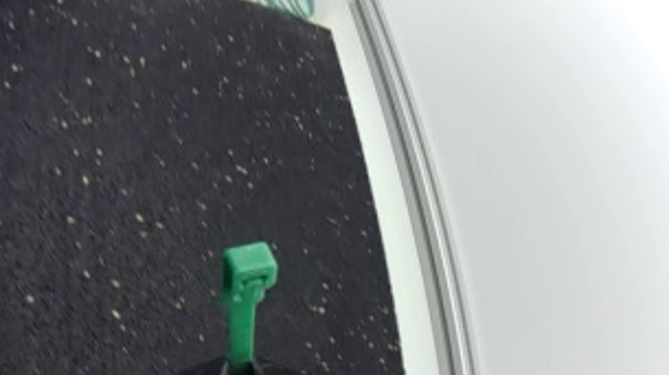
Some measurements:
### Tell me how far into the scene the spot at pixel 654,75 sits, measured from the camera.
Somewhere near 48.5 cm.

### What distance is there between the spot at pixel 248,69 and the spot at pixel 55,202?
My estimate is 30.0 cm.

### What distance separates the spot at pixel 55,202 from the camera?
36.9 cm, roughly.

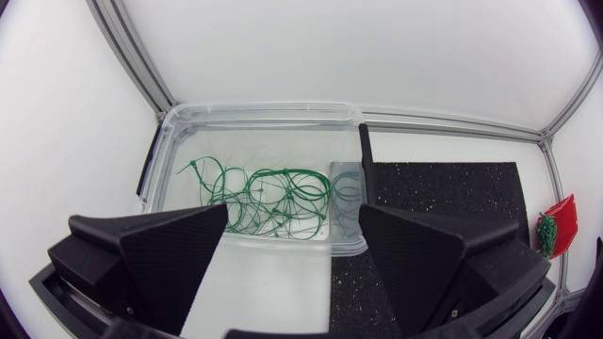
### Tell me how far into the scene the spot at pixel 285,34 sits, measured from the camera.
Somewhere near 31.2 cm.

### What distance is there between the spot at pixel 400,271 and the spot at pixel 273,171?
My estimate is 35.5 cm.

### What distance separates the spot at pixel 410,266 from the camera?
6.1 cm, roughly.

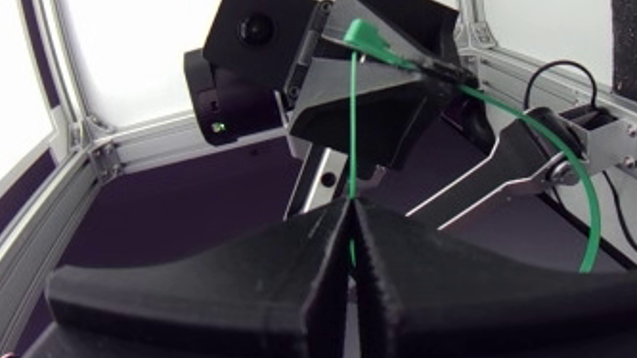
### Tell me how far into the scene the spot at pixel 383,226 sits, measured from the camera.
Somewhere near 8.4 cm.

### What distance is there between the spot at pixel 50,33 and the spot at pixel 383,226?
My estimate is 76.7 cm.

### What distance separates the spot at pixel 50,33 from the camera?
62.7 cm, roughly.

